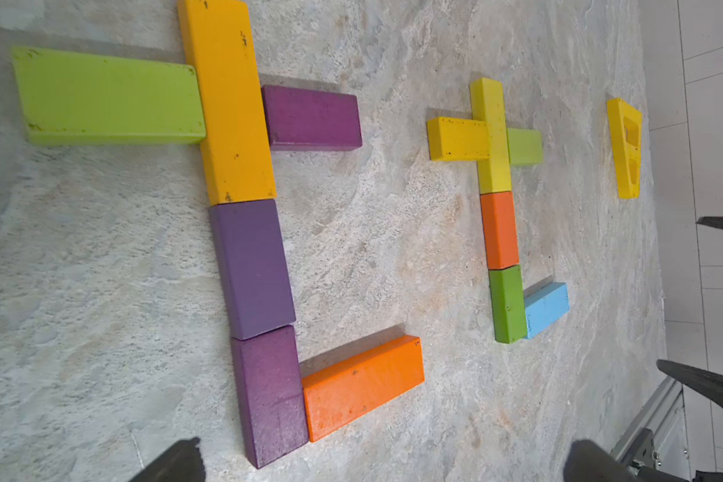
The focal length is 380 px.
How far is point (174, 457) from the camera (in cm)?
8.5
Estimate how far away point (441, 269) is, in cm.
28.7
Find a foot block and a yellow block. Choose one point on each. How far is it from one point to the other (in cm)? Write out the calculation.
Foot block: pixel (373, 377), depth ≈ 22.5 cm
Yellow block: pixel (214, 18), depth ≈ 17.3 cm
Difference across the image ≈ 18.4 cm
Depth difference = 22.5 − 17.3 = 5.2 cm
Distance = √(difference across the image² + depth difference²) = √(18.4² + 5.2²) = 19.1 cm
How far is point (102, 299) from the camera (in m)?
0.154
